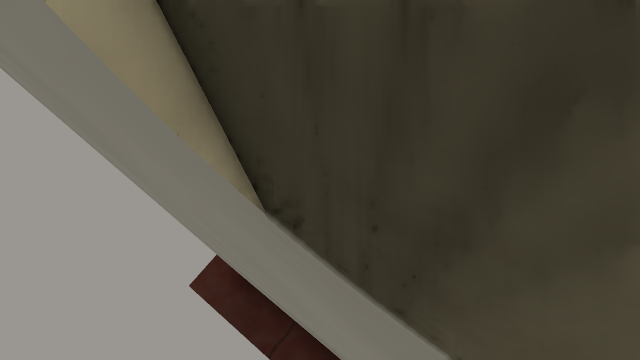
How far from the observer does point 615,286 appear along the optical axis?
0.174 meters

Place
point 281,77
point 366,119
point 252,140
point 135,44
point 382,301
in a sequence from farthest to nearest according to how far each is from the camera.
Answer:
point 382,301 → point 252,140 → point 135,44 → point 281,77 → point 366,119

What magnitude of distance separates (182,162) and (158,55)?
301mm

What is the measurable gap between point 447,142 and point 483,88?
4.0 centimetres

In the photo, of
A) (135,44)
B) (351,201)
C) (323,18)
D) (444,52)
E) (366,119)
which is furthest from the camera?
(351,201)

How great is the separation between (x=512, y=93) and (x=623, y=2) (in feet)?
0.139

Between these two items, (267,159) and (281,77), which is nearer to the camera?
(281,77)

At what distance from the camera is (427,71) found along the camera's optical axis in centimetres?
14.7

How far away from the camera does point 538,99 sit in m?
0.125

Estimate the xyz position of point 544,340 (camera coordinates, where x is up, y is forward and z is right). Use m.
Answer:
(-0.118, 0.277, 0.166)

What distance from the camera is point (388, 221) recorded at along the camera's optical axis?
0.297 m

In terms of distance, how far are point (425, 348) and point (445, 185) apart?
19.3 centimetres

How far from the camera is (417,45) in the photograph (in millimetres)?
140

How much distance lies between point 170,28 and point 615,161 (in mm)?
285

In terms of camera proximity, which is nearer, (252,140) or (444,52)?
(444,52)

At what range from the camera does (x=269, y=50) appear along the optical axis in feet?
0.700

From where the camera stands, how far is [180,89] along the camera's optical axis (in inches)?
12.75

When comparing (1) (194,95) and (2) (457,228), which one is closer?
(2) (457,228)

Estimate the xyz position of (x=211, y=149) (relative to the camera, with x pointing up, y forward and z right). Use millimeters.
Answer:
(33, 407, -118)

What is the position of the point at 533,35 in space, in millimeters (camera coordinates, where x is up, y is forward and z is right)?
(42, 109, 62)

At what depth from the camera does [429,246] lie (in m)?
0.282

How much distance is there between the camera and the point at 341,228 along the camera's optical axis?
0.401m

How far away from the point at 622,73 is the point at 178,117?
0.319m
